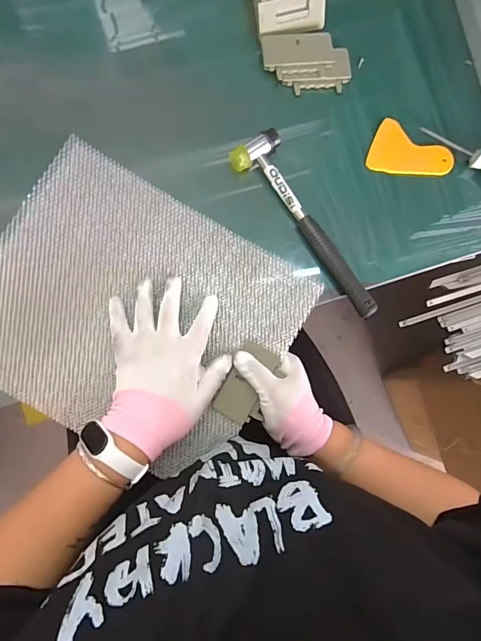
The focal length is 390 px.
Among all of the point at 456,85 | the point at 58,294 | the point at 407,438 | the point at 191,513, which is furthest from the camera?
the point at 407,438

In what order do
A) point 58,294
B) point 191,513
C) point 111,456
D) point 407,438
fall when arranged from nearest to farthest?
point 191,513
point 111,456
point 58,294
point 407,438

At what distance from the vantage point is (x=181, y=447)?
41.8 centimetres

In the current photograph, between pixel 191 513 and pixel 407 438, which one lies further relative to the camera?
pixel 407 438

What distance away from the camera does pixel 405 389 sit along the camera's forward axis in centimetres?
111.9

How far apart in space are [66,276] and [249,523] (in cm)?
32.9

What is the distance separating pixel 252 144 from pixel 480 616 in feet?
1.458

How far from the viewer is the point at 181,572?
0.243m

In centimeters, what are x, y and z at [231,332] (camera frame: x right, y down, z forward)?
(-1.0, 1.3, 43.6)

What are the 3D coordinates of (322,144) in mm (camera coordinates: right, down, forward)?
(202, -432, 952)

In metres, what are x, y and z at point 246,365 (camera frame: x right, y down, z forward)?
(0.006, 0.048, 0.413)

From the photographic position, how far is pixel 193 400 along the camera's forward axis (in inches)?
15.26

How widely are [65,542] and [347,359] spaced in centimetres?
100.9

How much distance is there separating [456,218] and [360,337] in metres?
0.630

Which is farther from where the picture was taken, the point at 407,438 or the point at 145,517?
the point at 407,438

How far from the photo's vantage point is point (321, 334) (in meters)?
1.221

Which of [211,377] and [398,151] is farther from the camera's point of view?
[398,151]

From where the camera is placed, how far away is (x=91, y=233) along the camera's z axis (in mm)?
452

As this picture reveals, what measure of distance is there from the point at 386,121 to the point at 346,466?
40.9cm

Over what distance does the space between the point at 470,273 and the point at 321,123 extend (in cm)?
48.5

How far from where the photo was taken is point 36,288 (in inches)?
17.17

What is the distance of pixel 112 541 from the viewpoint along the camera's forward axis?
28.0cm

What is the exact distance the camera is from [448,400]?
0.730 meters
